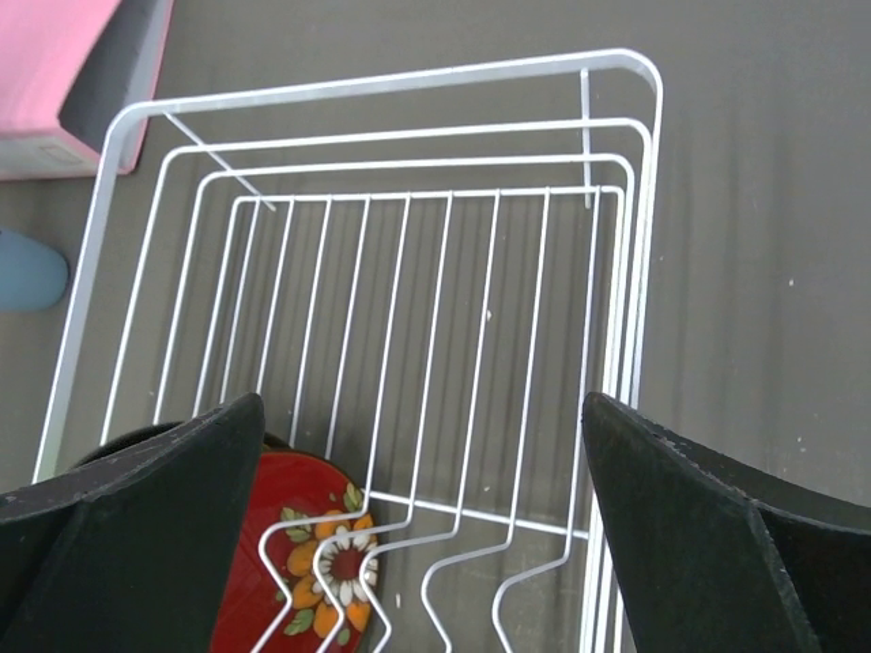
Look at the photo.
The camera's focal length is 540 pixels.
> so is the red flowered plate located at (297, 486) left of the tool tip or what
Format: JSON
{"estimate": true}
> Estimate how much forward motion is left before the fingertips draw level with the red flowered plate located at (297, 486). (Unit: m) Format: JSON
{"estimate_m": 0.042}
